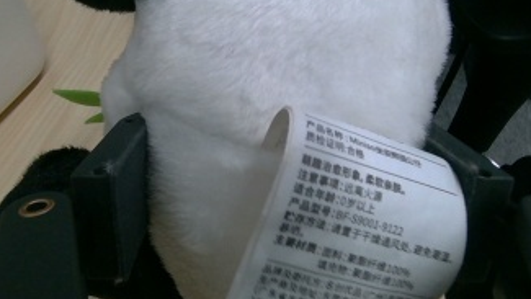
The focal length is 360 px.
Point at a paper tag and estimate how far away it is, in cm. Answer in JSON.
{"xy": [358, 240], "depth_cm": 6.3}
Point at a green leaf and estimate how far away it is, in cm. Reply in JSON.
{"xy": [93, 118], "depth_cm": 27.7}
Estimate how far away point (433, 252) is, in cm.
6.3
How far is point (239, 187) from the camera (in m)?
0.077
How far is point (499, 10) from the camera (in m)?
0.348
